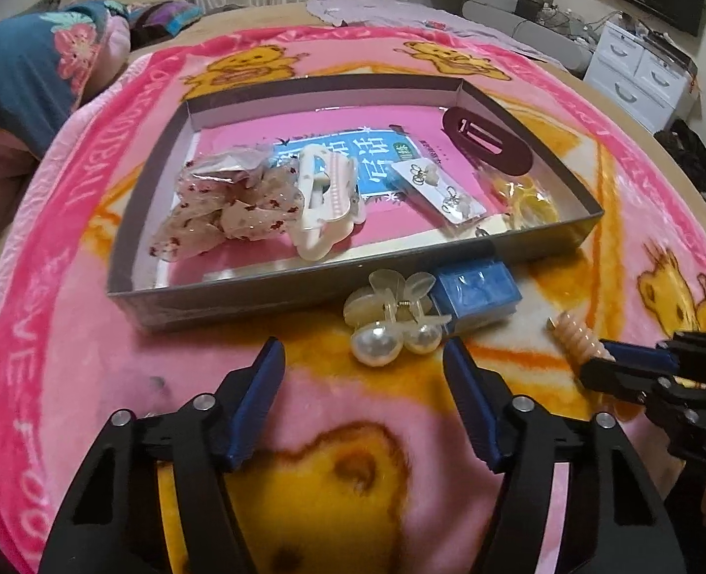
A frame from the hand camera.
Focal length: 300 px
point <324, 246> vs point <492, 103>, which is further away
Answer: Point <492, 103>
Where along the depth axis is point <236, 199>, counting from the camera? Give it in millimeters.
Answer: Around 151 mm
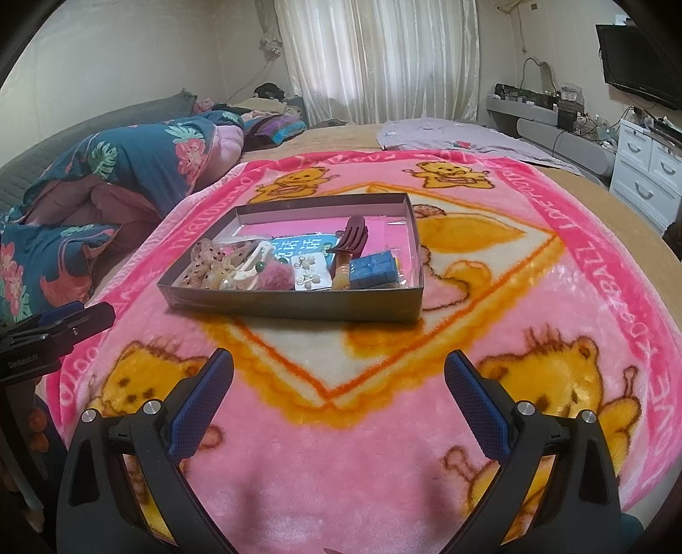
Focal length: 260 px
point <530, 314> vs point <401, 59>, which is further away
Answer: Point <401, 59>
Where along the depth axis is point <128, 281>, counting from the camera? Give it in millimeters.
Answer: Around 369 mm
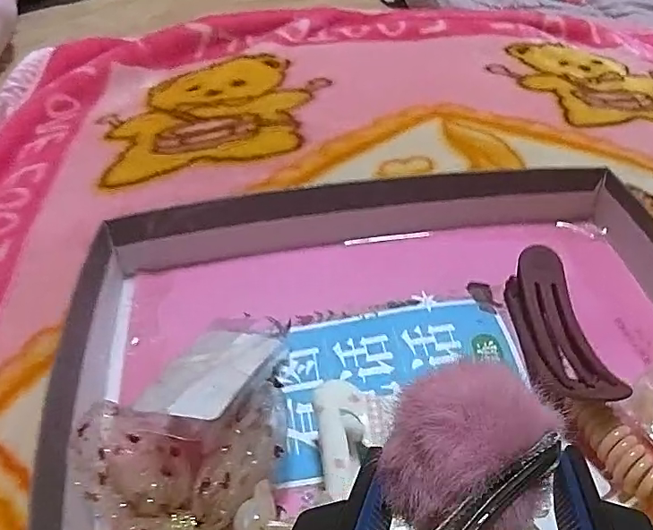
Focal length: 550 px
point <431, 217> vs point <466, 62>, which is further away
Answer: Point <466, 62>
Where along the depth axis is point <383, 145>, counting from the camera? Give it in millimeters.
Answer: Around 398 mm
